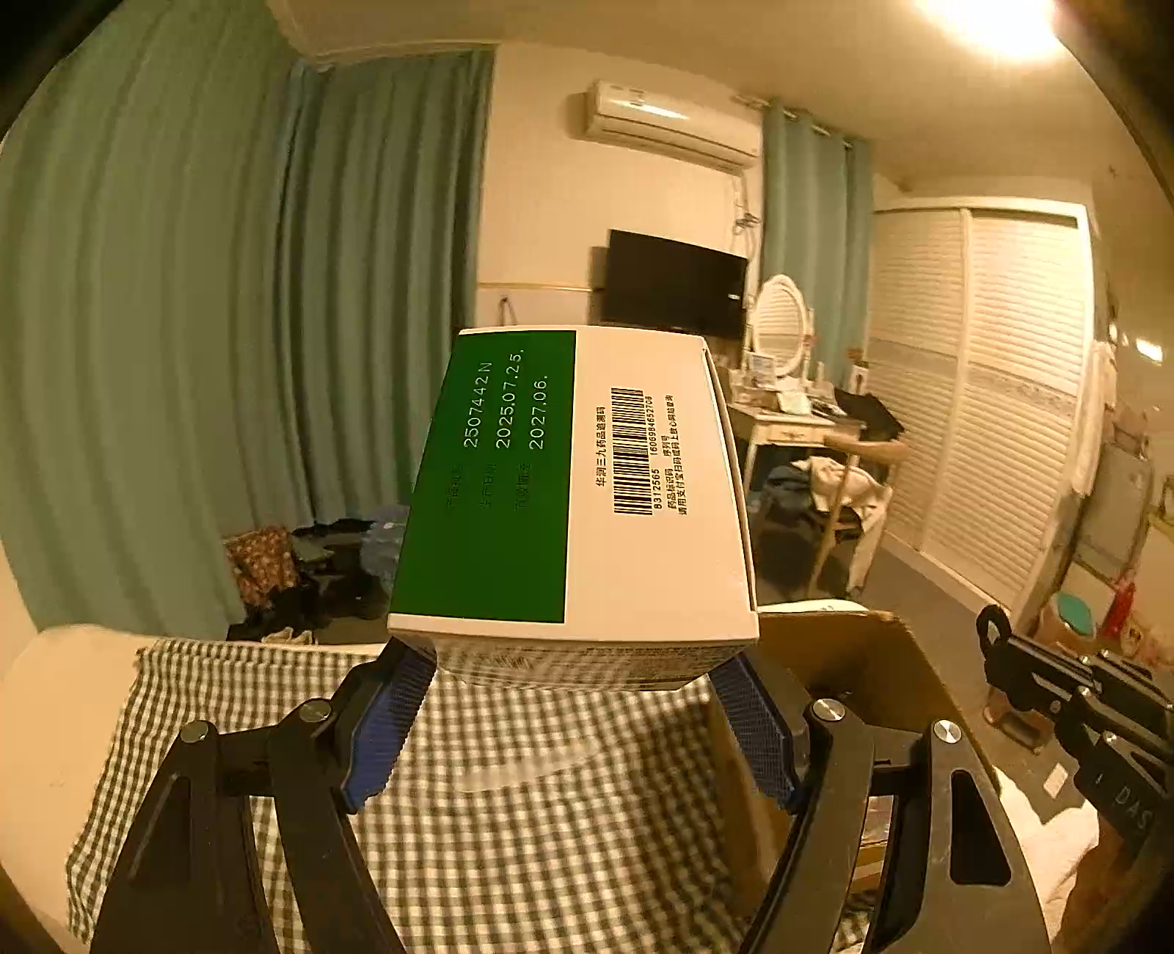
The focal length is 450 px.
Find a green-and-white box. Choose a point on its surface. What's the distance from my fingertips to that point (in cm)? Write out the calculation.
Where the fingertips would meet: at (567, 621), depth ~ 13.1 cm
Green-and-white box: at (577, 544), depth ~ 9.6 cm
Forward = object depth - fingertip depth = 9.6 - 13.1 = -3.5 cm
Right of the fingertips ~ 0.2 cm
Down from the fingertips ~ -2.6 cm
Distance = sqrt(forward**2 + right**2 + down**2) = sqrt((-3.5)**2 + 0.2**2 + (-2.6)**2) = 4.4 cm
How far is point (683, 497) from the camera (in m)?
0.101
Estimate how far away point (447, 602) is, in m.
0.090
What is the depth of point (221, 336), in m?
1.169
